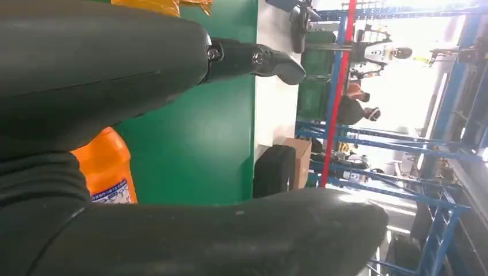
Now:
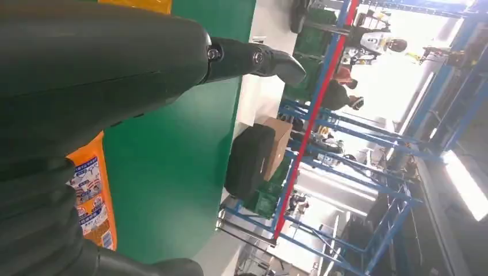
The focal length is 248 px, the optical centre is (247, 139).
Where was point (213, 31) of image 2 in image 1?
hidden
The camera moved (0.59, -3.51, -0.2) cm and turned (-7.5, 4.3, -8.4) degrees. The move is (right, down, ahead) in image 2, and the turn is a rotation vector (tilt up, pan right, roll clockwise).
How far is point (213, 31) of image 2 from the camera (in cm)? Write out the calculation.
In image 1: hidden, so can't triangulate
Estimated depth ≈ 51.0 cm
